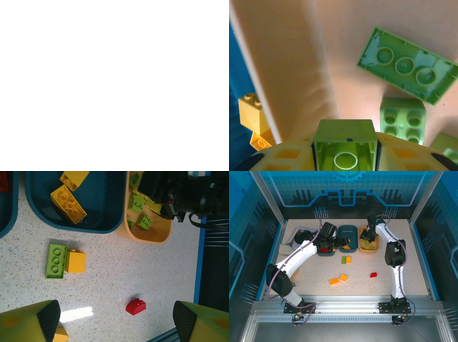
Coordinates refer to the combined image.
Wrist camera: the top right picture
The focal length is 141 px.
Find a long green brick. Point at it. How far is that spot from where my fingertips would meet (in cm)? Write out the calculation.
Where the fingertips would meet: pixel (346, 138), depth ≈ 9.3 cm
Long green brick: pixel (408, 65), depth ≈ 9.9 cm
Ahead = object depth - fingertip depth = 9.9 - 9.3 = 0.6 cm
Right of the fingertips ≈ 4.4 cm
Down from the fingertips ≈ -5.0 cm
Total distance = √(ahead² + right² + down²) = √(0.6² + 4.4² + (-5.0)²) = 6.7 cm
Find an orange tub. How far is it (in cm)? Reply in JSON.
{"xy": [290, 53], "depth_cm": 10.5}
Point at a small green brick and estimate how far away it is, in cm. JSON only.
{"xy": [346, 136], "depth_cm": 7.6}
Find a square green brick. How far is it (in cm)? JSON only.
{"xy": [402, 119], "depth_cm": 10.4}
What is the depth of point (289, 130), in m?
0.098
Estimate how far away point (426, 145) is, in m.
0.124
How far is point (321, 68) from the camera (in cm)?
13.1
